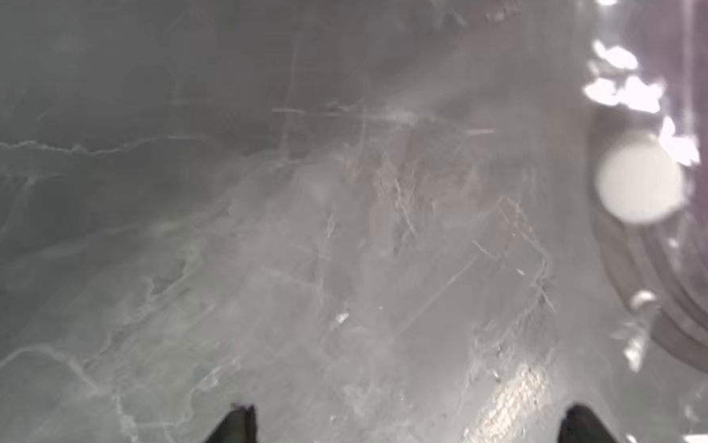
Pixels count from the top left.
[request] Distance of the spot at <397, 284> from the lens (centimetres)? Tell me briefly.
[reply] From the viewpoint of this photo, the spot at <397, 284> is 28.0 centimeters away.
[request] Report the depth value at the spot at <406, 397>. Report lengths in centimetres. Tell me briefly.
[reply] The distance from the camera to the spot at <406, 397> is 27.4 centimeters.
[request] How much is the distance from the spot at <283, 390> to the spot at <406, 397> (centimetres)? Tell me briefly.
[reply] The spot at <283, 390> and the spot at <406, 397> sit about 5.8 centimeters from each other.
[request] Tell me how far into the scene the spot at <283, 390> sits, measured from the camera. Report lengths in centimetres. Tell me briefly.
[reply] The estimated depth of the spot at <283, 390> from the camera is 26.4 centimeters.
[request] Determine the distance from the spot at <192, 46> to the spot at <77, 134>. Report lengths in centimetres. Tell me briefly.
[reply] The spot at <192, 46> and the spot at <77, 134> are 6.5 centimeters apart.
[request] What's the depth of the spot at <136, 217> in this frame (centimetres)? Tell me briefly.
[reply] The estimated depth of the spot at <136, 217> from the camera is 26.1 centimeters.
